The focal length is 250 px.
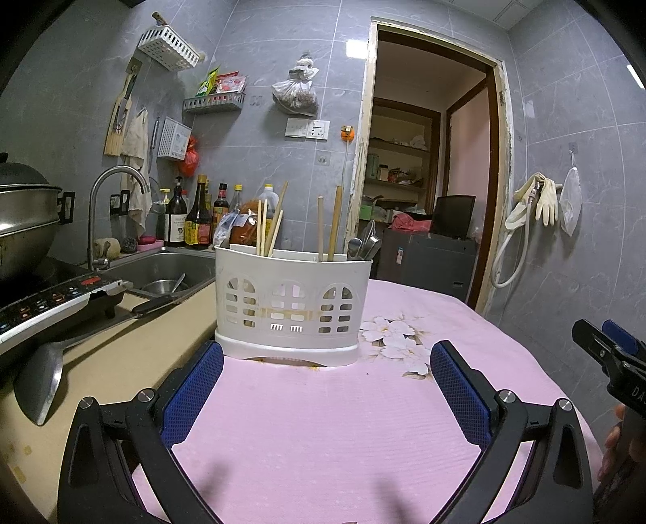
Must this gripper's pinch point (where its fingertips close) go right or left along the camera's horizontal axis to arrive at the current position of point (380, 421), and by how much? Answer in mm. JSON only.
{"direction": "right", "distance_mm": 53}

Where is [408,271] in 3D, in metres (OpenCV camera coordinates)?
(0.493, -0.003, 1.395)

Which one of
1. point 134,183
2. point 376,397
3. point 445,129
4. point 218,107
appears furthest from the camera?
point 445,129

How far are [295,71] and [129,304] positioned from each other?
0.965 metres

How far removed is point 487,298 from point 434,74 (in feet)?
6.362

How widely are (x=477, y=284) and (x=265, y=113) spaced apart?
1279 millimetres

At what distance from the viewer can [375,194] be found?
2.186m

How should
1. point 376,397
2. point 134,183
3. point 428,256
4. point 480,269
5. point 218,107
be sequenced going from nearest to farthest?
point 376,397
point 134,183
point 218,107
point 480,269
point 428,256

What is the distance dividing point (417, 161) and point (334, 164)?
1.612 metres

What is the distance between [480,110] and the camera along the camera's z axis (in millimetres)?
1217

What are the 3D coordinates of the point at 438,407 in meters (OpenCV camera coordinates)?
(0.122, 0.146, 0.217)

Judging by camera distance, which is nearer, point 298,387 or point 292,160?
point 298,387

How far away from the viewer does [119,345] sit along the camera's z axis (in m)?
0.222

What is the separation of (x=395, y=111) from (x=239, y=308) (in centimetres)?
244.2

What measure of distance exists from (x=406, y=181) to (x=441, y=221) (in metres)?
0.683

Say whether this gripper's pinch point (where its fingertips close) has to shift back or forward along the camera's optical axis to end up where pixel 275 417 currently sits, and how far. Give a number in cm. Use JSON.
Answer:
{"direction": "forward", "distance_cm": 6.1}

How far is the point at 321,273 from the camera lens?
26.1 centimetres

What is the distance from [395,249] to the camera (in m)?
1.533

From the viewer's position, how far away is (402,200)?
7.157 feet

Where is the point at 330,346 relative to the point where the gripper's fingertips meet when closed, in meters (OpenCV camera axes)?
(0.008, 0.054, 0.155)

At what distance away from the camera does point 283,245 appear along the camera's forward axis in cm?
99.3

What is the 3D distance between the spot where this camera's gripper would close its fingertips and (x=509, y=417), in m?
0.099

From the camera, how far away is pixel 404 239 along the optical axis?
1.415 meters

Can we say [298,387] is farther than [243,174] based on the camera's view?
No

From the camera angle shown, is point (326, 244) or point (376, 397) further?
point (326, 244)

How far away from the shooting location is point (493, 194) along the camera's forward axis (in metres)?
0.981

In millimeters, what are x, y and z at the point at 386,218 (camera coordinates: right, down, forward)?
(560, -485, 2157)
